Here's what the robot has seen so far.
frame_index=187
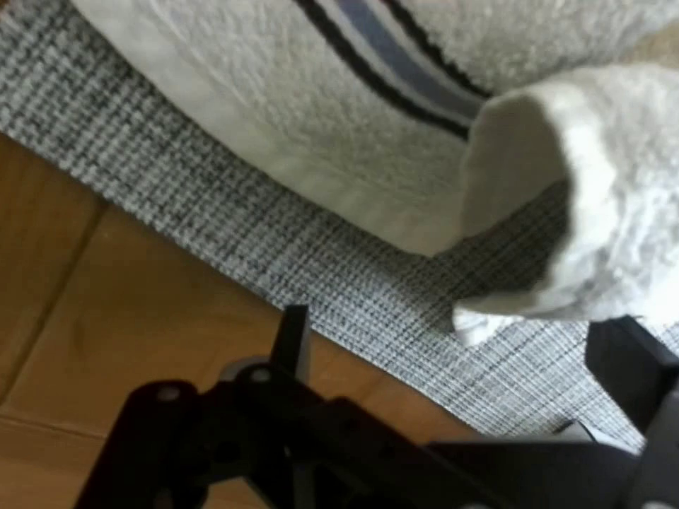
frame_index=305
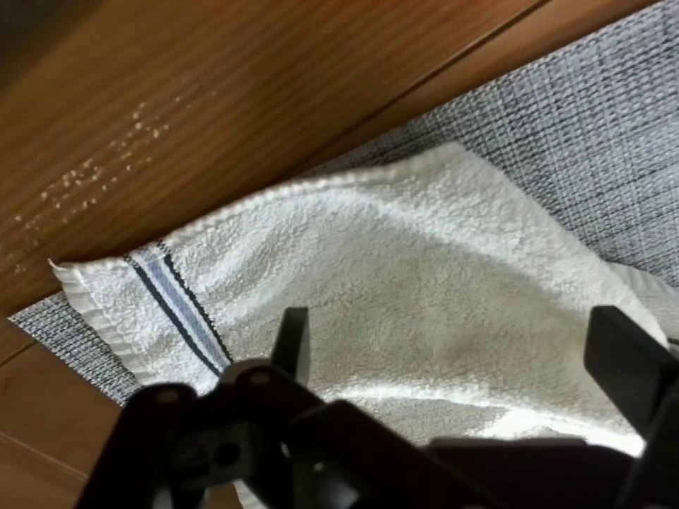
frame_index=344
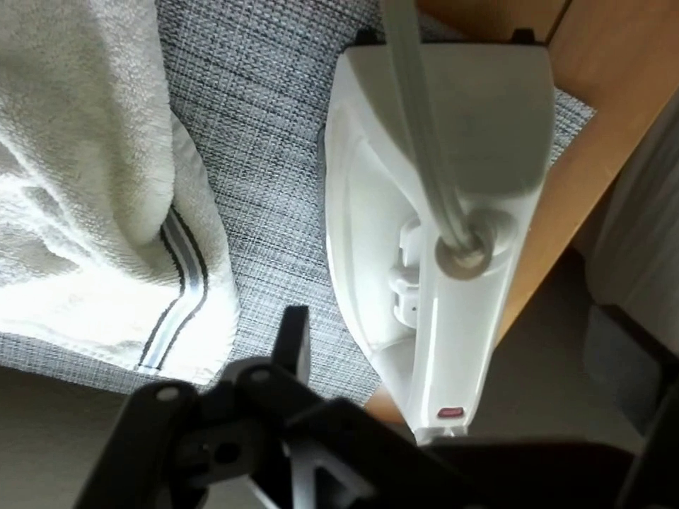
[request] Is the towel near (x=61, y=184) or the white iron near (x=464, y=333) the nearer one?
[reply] the white iron
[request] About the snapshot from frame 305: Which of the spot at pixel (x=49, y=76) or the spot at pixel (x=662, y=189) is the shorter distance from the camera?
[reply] the spot at pixel (x=49, y=76)
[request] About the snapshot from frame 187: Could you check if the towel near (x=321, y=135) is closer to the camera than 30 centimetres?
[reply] yes
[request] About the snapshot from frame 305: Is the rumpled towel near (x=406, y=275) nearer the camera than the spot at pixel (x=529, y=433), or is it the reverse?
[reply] the rumpled towel near (x=406, y=275)
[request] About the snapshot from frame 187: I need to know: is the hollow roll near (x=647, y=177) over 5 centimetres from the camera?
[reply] yes
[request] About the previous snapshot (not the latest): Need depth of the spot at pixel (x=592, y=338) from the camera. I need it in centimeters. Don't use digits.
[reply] fifteen centimetres
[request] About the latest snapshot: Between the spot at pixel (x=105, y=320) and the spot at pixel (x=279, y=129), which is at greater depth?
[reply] the spot at pixel (x=105, y=320)
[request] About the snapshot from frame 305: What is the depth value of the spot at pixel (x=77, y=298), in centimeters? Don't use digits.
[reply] twenty-three centimetres
